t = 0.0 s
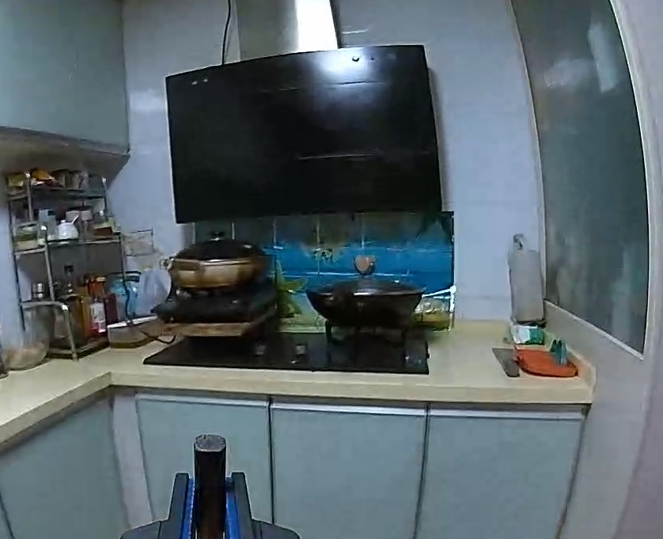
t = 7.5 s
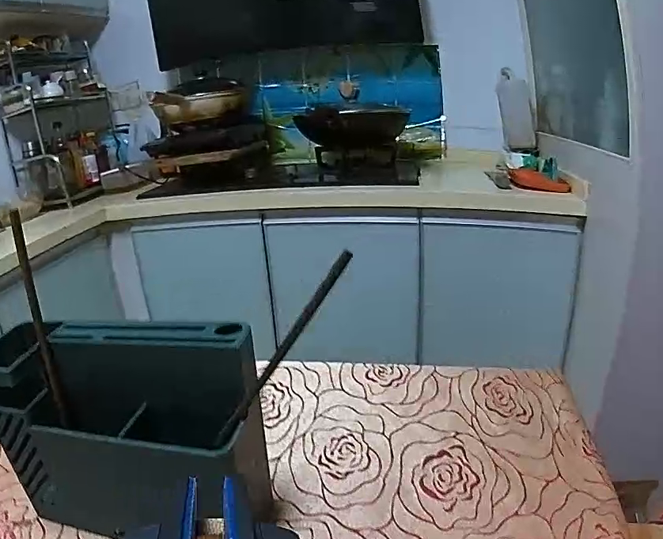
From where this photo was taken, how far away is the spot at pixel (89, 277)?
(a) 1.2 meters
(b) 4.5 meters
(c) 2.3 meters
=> a
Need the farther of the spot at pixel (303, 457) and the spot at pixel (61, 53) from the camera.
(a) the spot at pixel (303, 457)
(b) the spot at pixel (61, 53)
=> b
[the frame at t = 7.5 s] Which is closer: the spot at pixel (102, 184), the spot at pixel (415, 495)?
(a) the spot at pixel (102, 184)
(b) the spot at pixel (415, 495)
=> b
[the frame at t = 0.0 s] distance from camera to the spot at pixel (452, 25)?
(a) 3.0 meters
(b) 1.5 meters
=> b
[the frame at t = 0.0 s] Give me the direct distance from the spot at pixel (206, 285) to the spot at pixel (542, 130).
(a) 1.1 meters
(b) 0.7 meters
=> a
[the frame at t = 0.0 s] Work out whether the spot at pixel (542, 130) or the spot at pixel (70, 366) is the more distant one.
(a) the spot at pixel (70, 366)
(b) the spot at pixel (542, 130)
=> b
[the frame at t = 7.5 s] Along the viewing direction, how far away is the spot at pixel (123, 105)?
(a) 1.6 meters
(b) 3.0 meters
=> a
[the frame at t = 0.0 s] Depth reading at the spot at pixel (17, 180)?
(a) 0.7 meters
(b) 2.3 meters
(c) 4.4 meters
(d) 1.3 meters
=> d
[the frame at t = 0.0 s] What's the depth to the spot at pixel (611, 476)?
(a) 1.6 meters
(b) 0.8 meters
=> b
